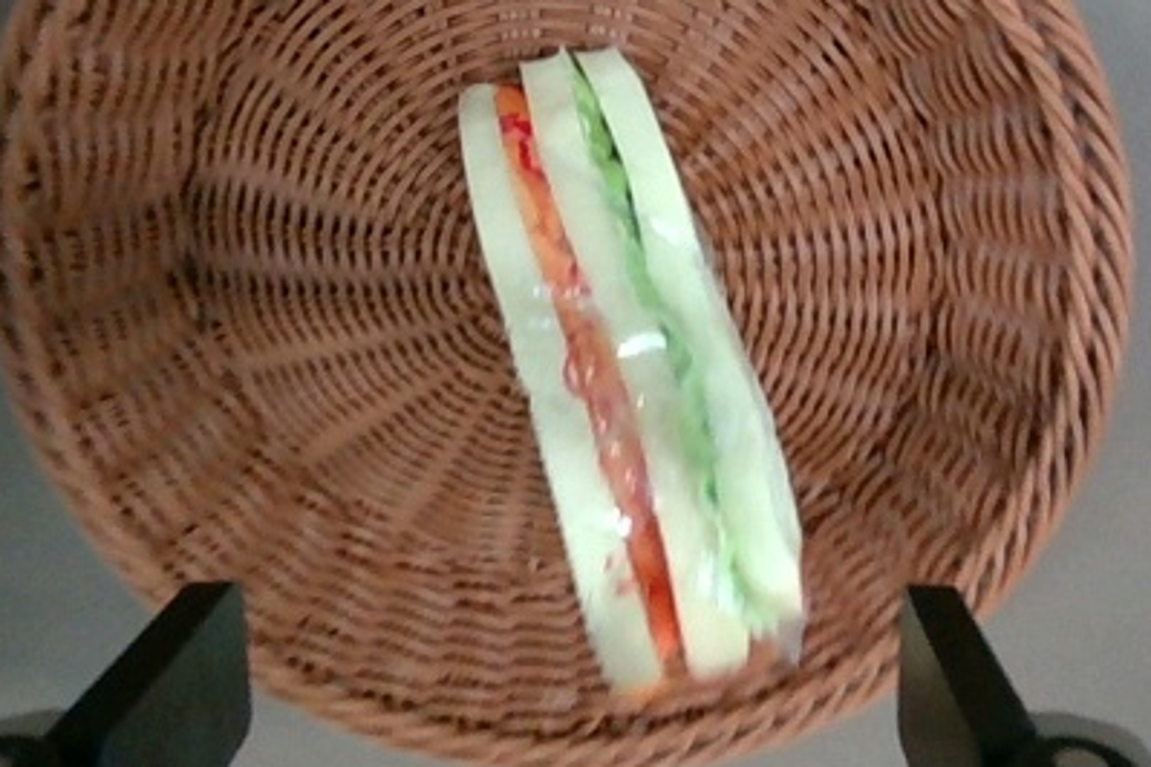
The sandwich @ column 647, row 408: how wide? 2.0 inches
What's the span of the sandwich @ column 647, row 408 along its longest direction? 6.0 inches
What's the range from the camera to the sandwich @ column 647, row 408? 9.9 inches
